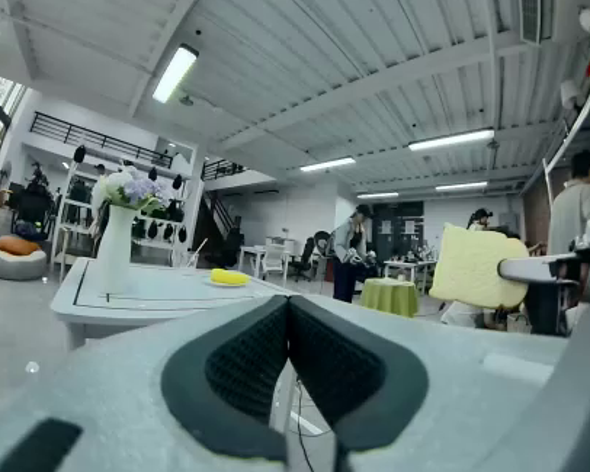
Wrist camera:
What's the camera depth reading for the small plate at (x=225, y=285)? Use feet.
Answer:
2.9
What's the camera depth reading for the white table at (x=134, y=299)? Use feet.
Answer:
1.7
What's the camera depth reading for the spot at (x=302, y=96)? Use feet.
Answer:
8.5
